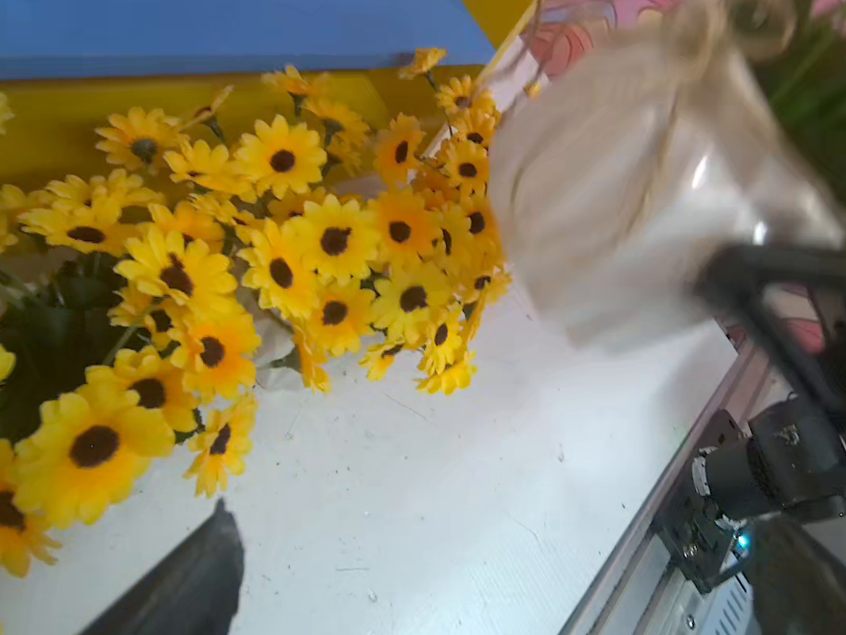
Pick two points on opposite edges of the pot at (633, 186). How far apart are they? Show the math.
True span ≈ 8.0 cm
Edge pixels: (507, 260), (772, 114)
Span in the image = √((772 − 507)² + (260 − 114)²) = 303 px
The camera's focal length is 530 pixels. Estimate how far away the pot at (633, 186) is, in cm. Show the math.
Distance from the camera = focal length × true span ÷ span in the image = 530 × 8.0 ÷ 303 = 14.0 cm
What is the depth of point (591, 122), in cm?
15.0
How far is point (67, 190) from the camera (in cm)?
21.1
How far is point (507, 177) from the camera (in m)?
0.166
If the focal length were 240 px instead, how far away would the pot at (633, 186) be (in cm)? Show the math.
Distance from the camera = focal length × true span ÷ span in the image = 240 × 8.0 ÷ 303 = 6.3 cm
